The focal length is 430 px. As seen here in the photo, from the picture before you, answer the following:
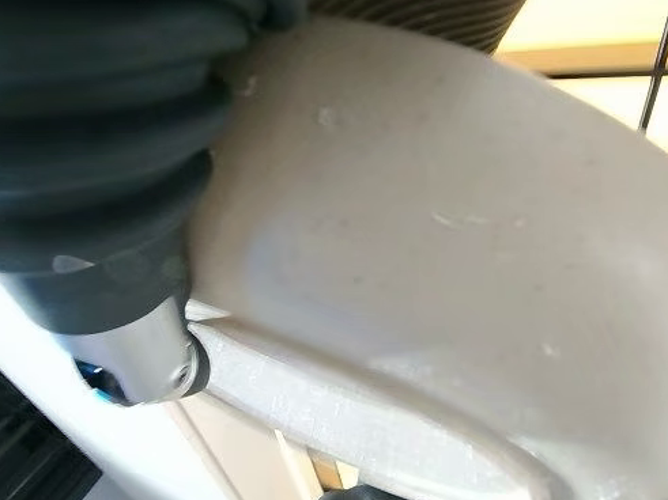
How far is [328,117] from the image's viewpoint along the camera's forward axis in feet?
0.363

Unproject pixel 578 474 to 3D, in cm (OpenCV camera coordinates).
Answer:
(7.4, 6.9, 13.3)

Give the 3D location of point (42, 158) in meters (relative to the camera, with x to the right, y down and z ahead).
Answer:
(-0.042, -0.013, 0.060)

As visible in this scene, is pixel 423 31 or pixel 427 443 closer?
pixel 423 31

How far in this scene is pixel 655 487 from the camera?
0.125 meters

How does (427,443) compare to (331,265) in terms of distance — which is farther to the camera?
(427,443)

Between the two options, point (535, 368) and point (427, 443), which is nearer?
point (535, 368)

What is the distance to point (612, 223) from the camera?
0.105 metres

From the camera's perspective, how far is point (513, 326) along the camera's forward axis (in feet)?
0.340

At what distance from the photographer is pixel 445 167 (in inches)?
4.14

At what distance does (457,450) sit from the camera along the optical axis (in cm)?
16.2

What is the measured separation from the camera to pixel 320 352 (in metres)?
0.123

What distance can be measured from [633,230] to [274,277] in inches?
3.31

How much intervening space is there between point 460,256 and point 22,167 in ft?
0.289

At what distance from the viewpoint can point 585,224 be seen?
0.103 metres

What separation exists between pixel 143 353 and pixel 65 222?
0.140 feet

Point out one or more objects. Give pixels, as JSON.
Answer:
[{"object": "plate", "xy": [459, 279]}]

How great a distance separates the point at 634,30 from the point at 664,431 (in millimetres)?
638
